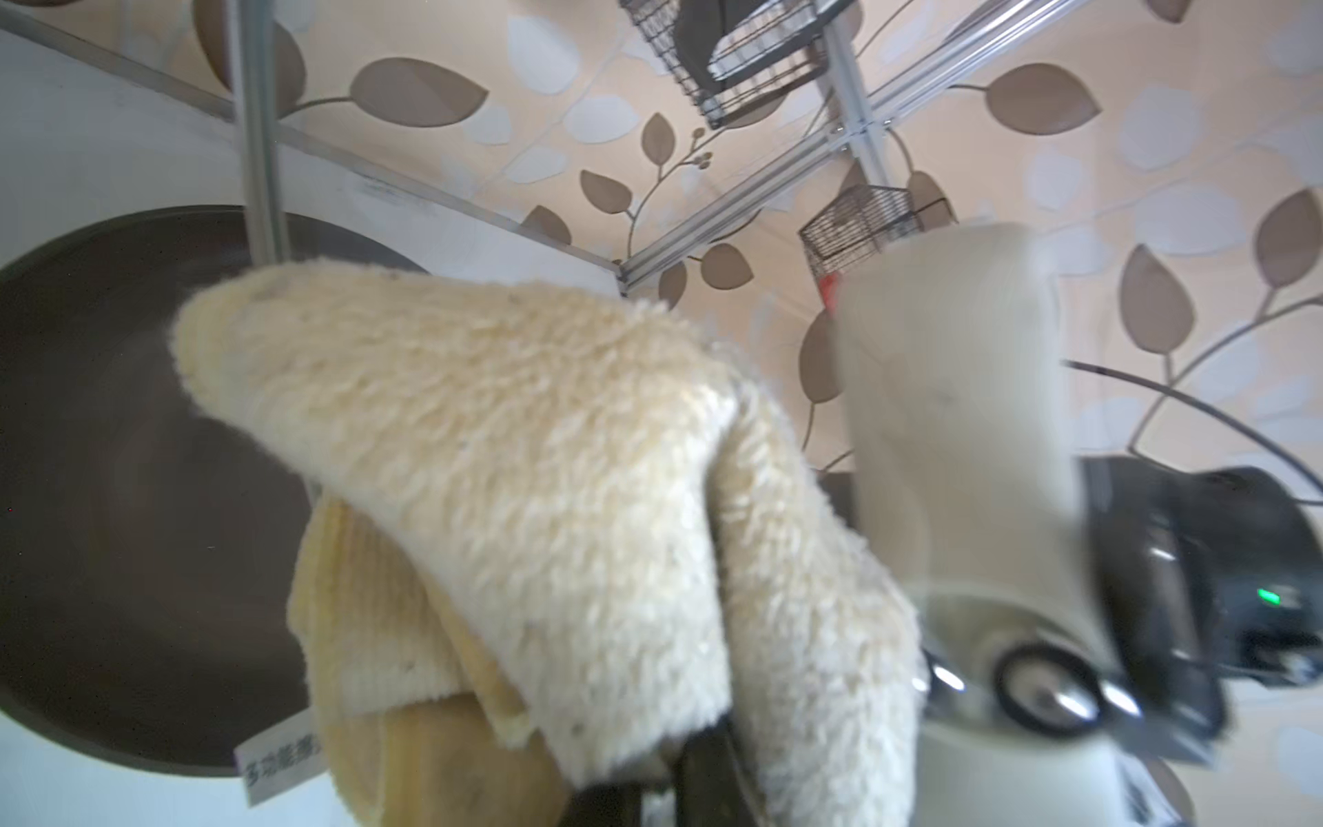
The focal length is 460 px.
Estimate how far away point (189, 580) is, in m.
0.268
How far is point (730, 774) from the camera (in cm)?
6.4
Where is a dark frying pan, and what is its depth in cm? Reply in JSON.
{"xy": [154, 518], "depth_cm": 26.5}
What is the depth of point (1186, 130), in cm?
47.6
